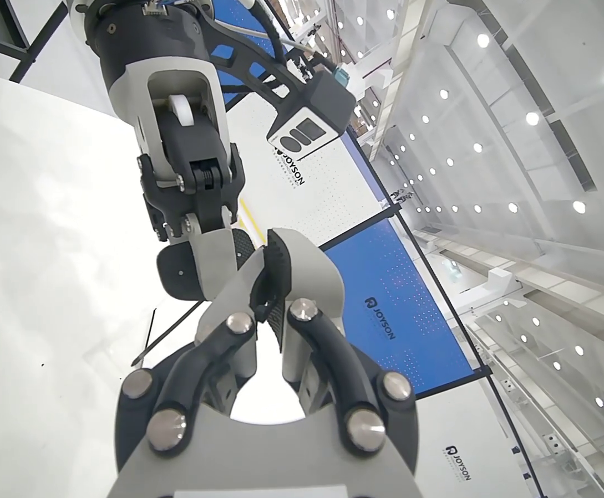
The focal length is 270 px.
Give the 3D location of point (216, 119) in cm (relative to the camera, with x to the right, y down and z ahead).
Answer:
(-4.2, -6.2, 12.5)

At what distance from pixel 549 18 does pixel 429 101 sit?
209.8cm

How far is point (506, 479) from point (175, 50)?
3195 millimetres

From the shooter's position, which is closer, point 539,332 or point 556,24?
point 556,24

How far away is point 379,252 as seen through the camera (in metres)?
1.586

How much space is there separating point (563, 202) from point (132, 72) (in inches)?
191.08

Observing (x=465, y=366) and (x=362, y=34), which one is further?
(x=362, y=34)

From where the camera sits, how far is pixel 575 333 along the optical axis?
3649mm

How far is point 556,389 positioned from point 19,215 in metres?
5.959

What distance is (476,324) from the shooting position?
499.8 centimetres

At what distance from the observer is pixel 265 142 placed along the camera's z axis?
152.7 centimetres

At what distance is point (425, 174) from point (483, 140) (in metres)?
1.480

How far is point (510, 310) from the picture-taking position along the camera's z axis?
15.275ft

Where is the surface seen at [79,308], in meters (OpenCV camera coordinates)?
(-0.232, 0.064, 0.267)

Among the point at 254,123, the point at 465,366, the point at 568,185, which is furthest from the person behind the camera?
the point at 568,185

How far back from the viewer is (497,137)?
384.0 cm

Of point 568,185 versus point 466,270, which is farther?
point 466,270

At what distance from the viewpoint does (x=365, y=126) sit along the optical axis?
501.0 centimetres

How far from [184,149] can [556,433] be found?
5559 millimetres

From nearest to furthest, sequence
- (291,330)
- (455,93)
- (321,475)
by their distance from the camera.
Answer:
(321,475), (291,330), (455,93)

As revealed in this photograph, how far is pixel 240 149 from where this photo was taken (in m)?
1.552

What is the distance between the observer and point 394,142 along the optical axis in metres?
5.461

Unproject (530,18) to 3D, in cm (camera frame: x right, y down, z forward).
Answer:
(239.3, -237.4, 259.4)
